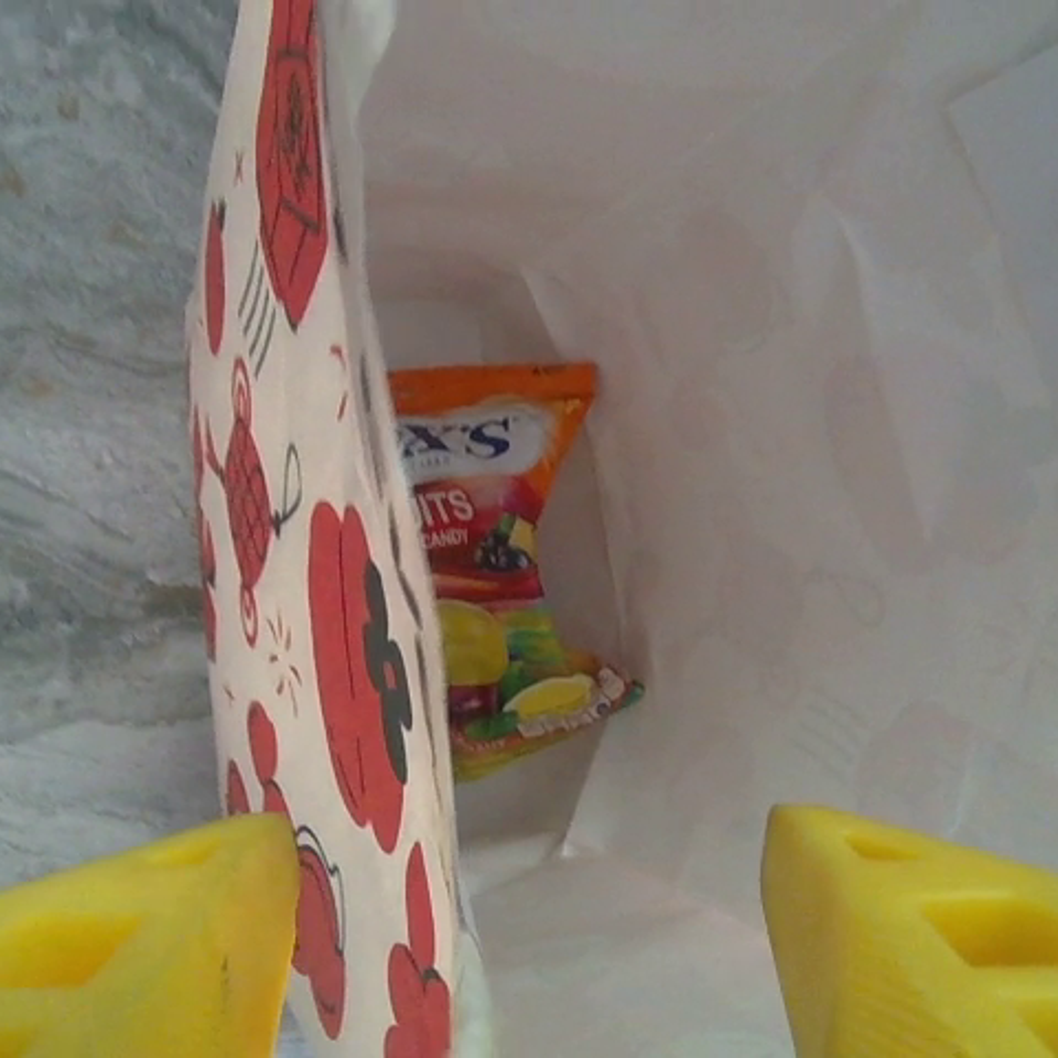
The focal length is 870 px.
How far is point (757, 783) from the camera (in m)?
0.25
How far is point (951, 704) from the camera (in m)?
0.19
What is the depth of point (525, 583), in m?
0.29
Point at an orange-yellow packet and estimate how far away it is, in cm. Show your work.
Location: (486, 430)
Opposite edges: (491, 366), (546, 744)
Size in the image = sqrt((546 - 491)**2 + (744 - 366)**2) = 382 px
True size ~ 12.9 cm
Depth = focal length * true size / size in the image = 870 * 12.9 / 382 = 29.4 cm
